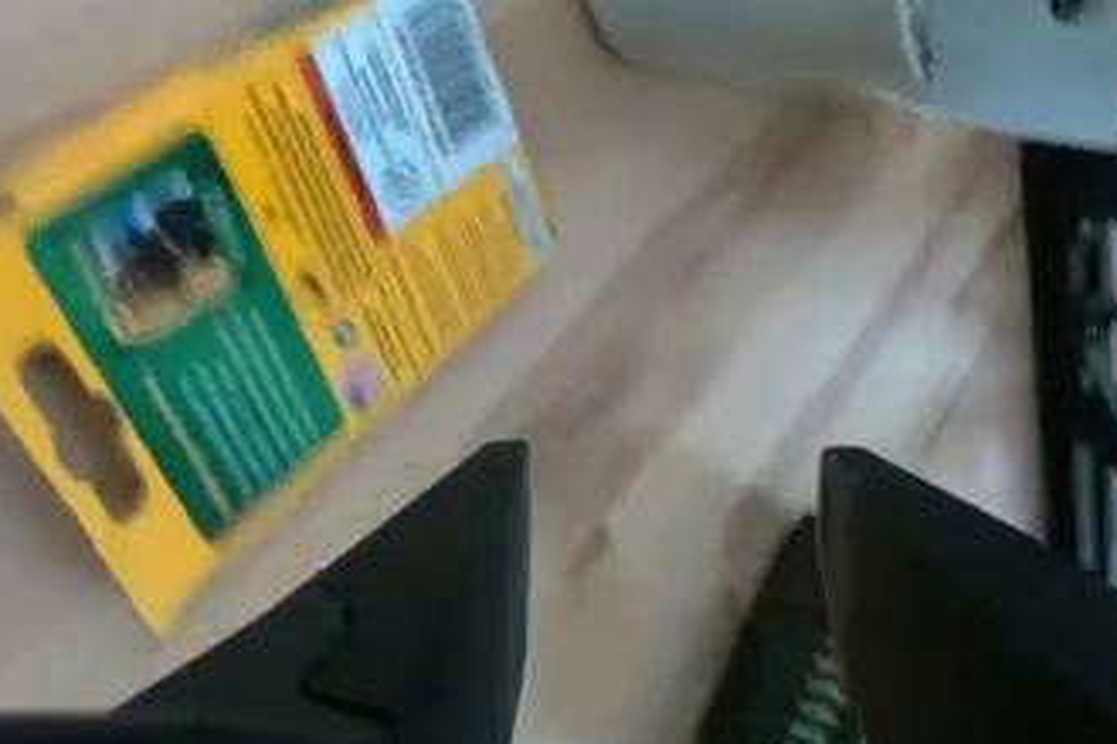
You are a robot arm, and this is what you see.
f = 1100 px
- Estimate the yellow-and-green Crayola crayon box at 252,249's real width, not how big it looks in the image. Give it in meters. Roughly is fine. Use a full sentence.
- A gripper closing on the yellow-and-green Crayola crayon box at 252,249 needs an opening of about 0.07 meters.
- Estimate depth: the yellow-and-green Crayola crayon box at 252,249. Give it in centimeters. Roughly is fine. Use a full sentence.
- Looking through the camera, the yellow-and-green Crayola crayon box at 252,249 is about 18 centimeters away.
